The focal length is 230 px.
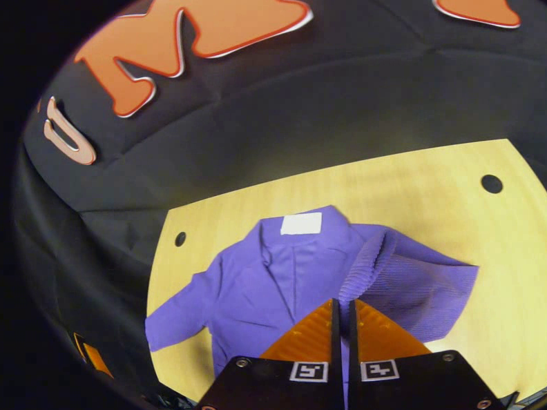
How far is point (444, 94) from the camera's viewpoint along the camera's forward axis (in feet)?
0.786

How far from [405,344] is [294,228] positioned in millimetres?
386

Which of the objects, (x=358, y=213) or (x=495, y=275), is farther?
(x=358, y=213)

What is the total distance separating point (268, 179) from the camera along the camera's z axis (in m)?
0.560

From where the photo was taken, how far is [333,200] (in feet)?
1.524

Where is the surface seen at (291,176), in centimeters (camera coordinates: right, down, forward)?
(4.5, -8.3, 56.3)

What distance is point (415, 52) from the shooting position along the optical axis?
182mm

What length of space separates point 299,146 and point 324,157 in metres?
0.071

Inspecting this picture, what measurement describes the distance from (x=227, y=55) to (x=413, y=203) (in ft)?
1.418

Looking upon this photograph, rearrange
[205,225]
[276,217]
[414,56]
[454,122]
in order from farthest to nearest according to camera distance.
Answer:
[205,225] → [276,217] → [454,122] → [414,56]

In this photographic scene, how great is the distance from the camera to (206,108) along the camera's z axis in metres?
0.320

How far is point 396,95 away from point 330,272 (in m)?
0.357

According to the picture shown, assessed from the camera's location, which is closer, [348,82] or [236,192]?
[348,82]

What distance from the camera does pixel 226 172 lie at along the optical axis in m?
0.515

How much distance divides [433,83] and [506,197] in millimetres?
309

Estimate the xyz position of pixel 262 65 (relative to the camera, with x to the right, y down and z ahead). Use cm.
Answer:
(-3.0, -20.8, 24.4)

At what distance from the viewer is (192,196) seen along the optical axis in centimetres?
62.9

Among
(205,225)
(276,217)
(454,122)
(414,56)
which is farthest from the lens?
(205,225)

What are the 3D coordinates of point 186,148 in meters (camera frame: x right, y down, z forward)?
(-0.183, -0.126, 0.418)

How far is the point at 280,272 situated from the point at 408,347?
352 millimetres

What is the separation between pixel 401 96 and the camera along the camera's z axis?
10.64 inches

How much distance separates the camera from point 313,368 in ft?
0.201

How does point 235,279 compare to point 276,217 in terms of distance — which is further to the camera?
point 276,217
